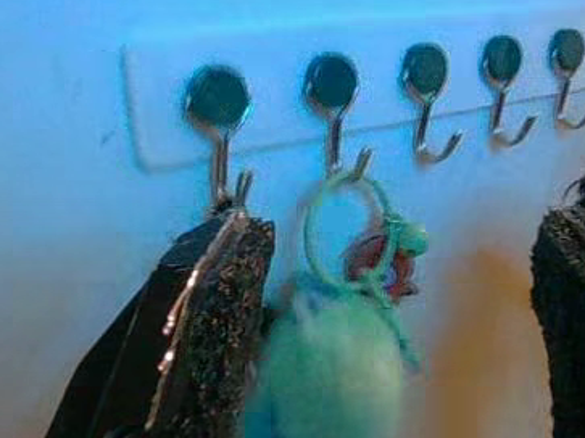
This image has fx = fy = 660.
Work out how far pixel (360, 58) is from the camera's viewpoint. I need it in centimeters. 19.8 cm.
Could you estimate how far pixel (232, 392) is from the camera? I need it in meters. 0.096 m.
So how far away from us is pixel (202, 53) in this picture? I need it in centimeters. 17.0 cm.
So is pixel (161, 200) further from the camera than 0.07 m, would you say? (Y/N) Y.
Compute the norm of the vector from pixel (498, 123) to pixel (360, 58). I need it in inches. 2.6 in.
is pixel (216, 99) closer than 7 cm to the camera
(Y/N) N.
